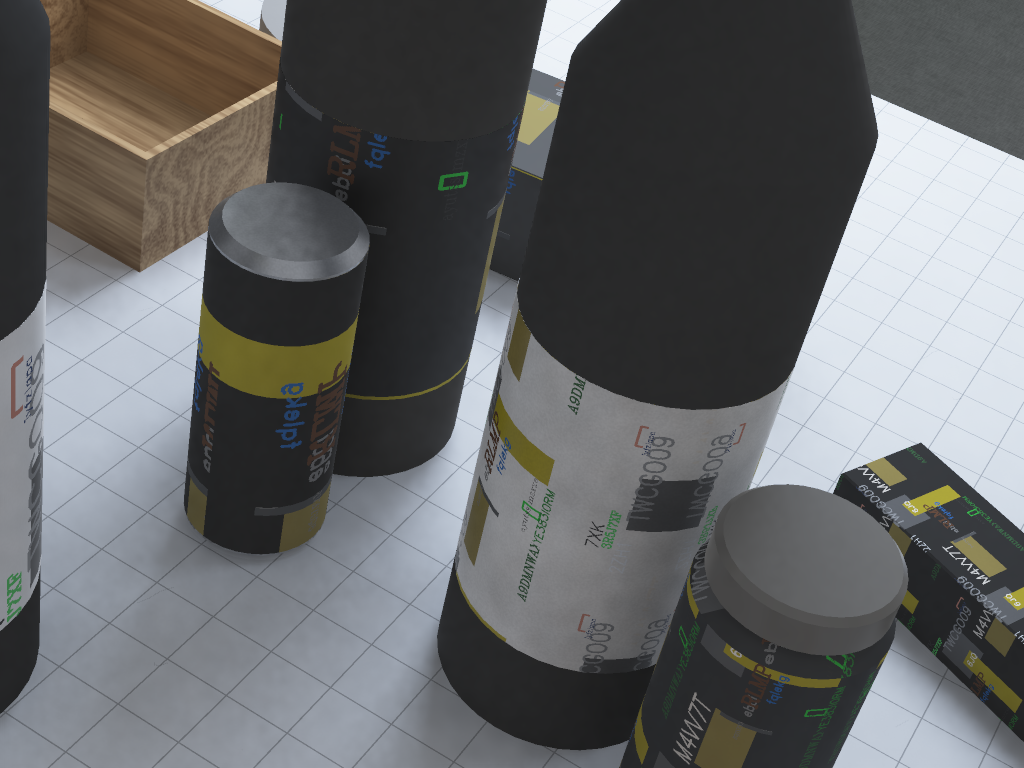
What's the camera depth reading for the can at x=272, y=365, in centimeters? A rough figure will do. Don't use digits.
Fifty-seven centimetres
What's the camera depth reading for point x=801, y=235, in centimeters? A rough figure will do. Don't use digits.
Forty-six centimetres
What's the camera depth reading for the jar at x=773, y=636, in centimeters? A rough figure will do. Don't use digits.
Forty-six centimetres
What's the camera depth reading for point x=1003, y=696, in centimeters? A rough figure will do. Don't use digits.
Sixty-three centimetres
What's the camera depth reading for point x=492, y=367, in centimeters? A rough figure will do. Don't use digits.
Seventy-four centimetres
